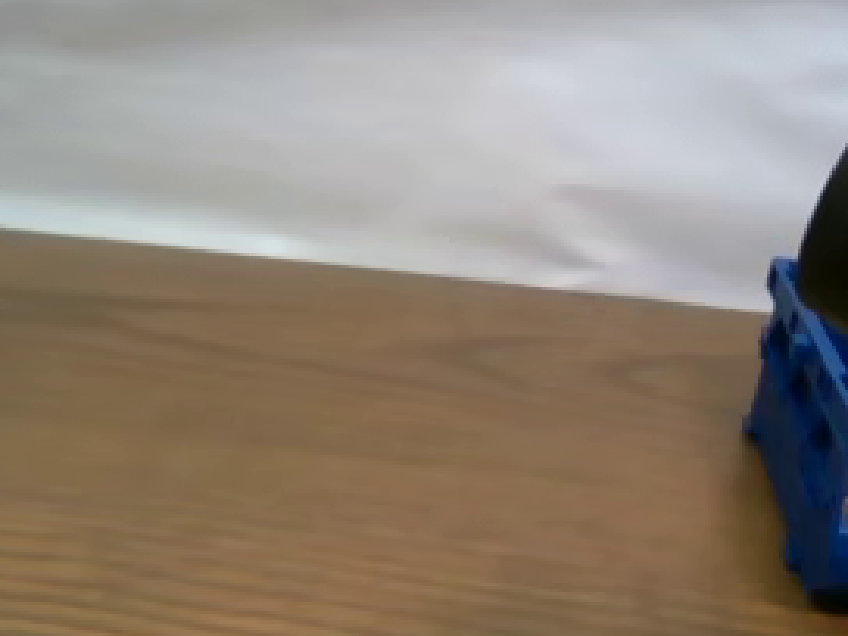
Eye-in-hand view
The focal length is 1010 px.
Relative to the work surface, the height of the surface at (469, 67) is 13 centimetres.
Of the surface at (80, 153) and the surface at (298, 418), the surface at (80, 153) is higher.
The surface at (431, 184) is 6 centimetres above the work surface.
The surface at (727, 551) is 0 centimetres above the work surface.
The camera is 25 centimetres above the work surface.
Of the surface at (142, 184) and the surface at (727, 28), the surface at (727, 28) is higher.
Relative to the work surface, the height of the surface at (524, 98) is 11 centimetres.
